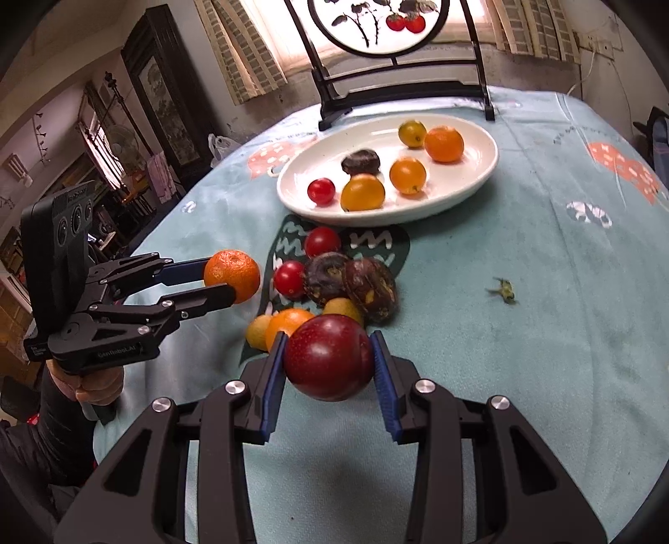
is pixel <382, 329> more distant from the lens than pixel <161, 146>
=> No
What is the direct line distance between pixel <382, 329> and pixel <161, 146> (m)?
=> Around 2.169 metres
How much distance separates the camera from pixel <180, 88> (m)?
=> Around 1.078 metres
